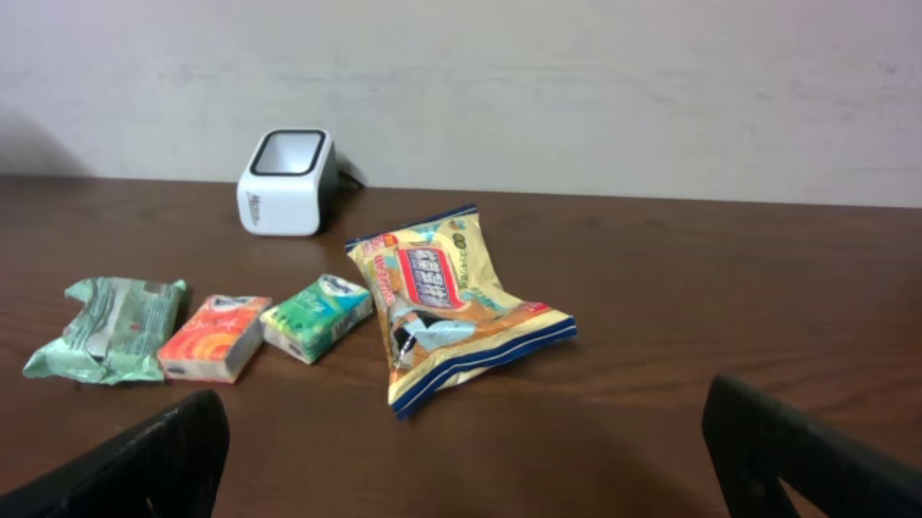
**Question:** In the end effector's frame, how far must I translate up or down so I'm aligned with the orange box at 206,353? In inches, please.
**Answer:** down by 4.7 in

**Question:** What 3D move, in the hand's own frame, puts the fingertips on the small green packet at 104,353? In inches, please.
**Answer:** left by 9.2 in, down by 4.5 in, forward by 7.1 in

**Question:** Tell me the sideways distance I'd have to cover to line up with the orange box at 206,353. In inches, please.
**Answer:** left by 6.7 in

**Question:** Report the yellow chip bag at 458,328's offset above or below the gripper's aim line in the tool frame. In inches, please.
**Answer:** down by 3.6 in

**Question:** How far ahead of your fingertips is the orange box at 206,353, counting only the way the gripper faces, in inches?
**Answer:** 7.3 in

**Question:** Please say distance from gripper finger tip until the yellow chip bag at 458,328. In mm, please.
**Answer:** 200 mm

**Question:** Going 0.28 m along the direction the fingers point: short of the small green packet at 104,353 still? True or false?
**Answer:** false

